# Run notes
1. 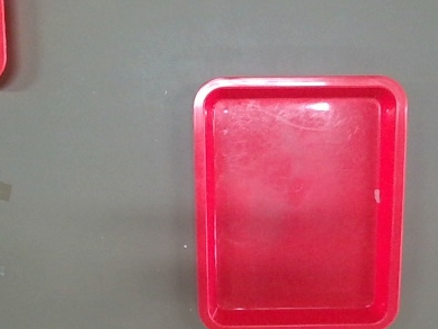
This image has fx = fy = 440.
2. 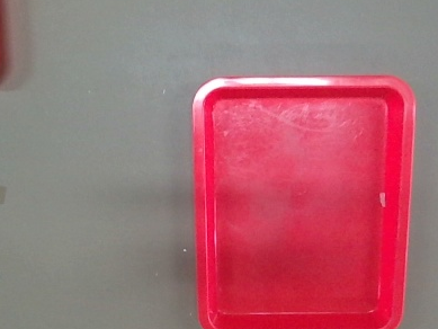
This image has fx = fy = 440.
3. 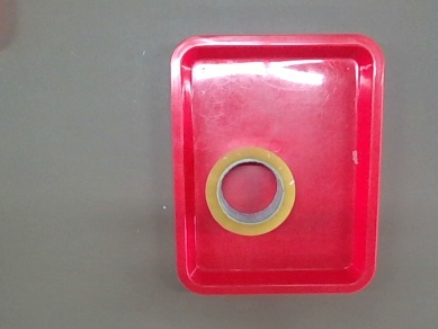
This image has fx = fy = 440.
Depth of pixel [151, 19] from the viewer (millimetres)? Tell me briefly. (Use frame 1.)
It's roughly 567 millimetres from the lens.

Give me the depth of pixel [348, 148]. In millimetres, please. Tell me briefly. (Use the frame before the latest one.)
Its depth is about 547 millimetres.

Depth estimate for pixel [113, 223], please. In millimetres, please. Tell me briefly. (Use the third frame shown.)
Its depth is about 601 millimetres.

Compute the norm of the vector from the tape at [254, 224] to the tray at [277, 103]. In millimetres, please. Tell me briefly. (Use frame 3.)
Roughly 162 millimetres in a straight line.

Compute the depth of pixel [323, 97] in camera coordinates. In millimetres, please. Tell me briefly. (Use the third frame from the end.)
I'd estimate 562 millimetres.

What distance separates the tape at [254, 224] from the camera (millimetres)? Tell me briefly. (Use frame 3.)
That's 543 millimetres.

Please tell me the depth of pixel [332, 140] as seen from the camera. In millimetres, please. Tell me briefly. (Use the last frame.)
The camera is 578 millimetres from pixel [332, 140].

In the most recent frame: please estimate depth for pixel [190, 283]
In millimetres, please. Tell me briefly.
I'd estimate 576 millimetres.

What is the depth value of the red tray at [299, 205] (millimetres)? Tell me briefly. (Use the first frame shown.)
576 millimetres.

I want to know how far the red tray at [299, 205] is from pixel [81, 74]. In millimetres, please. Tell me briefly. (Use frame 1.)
It comes to 331 millimetres.

